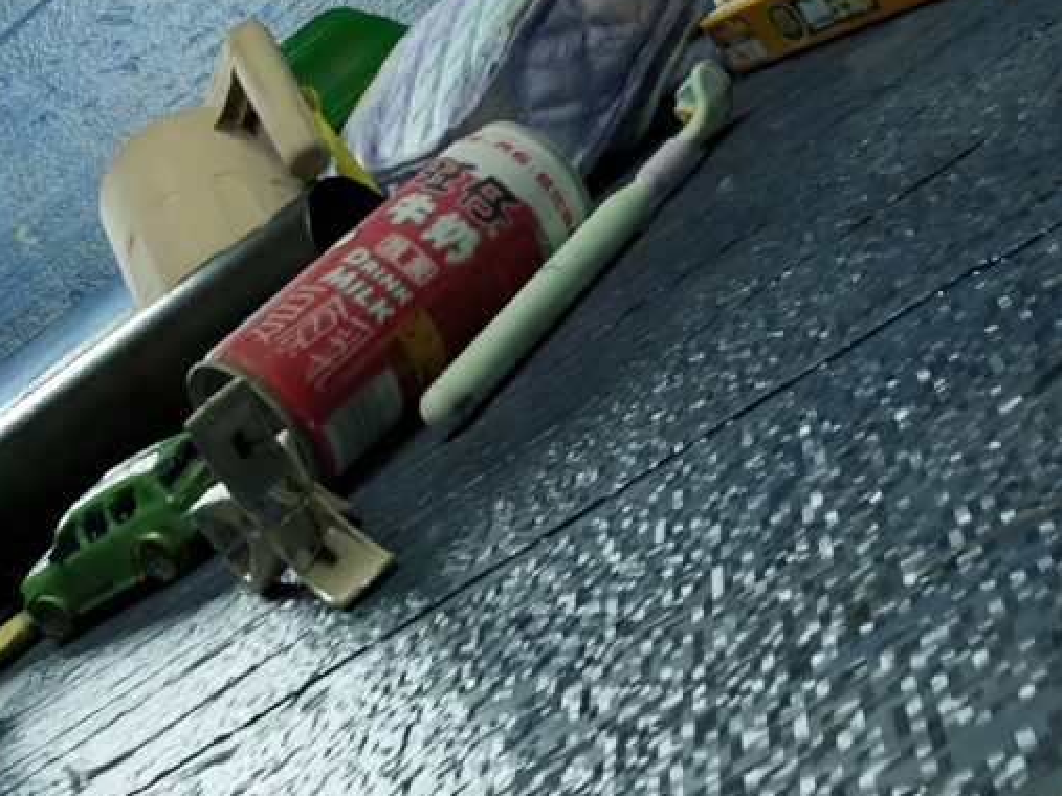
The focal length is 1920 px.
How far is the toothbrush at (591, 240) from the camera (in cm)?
58.0
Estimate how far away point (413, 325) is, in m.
0.56
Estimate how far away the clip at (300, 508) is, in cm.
48.5
